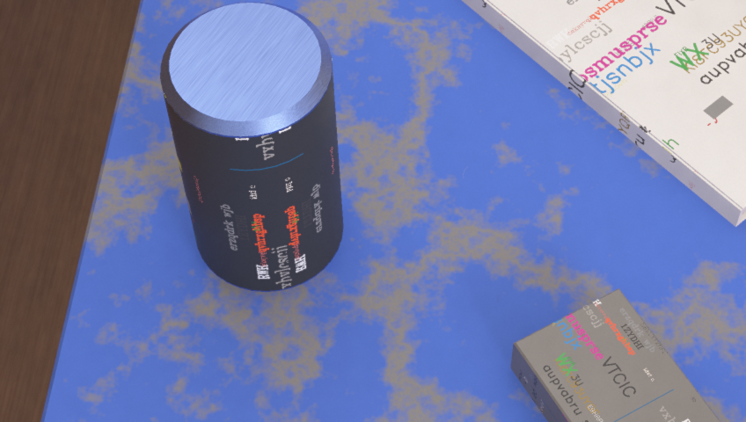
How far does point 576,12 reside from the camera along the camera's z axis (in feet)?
2.394

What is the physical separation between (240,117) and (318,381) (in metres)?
0.133

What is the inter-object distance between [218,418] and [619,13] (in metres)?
0.275

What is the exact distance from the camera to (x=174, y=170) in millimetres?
701

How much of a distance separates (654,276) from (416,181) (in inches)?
4.55

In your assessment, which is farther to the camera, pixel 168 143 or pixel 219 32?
pixel 168 143

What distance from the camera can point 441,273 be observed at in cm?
66.7

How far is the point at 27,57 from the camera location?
1340 mm

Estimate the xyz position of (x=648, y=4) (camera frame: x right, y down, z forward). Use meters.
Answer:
(0.133, -0.099, 0.732)

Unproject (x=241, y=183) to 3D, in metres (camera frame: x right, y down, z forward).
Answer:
(-0.051, -0.011, 0.590)

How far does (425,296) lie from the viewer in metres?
0.661

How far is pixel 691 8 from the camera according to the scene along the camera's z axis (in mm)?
730

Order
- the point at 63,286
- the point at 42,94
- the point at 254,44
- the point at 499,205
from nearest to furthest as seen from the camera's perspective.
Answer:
the point at 254,44 < the point at 499,205 < the point at 42,94 < the point at 63,286

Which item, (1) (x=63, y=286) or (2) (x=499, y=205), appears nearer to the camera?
(2) (x=499, y=205)

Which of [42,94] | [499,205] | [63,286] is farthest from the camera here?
[63,286]

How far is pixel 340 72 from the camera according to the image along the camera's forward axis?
730 millimetres

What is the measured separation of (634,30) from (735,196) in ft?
0.335

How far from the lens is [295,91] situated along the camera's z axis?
1.871ft

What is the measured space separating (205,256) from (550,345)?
0.506 ft

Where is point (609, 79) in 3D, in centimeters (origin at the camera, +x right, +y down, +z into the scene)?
(11.0, -6.1, 70.7)

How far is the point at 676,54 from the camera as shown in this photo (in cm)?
71.4

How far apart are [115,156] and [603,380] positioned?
0.250 m

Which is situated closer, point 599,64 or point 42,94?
point 599,64
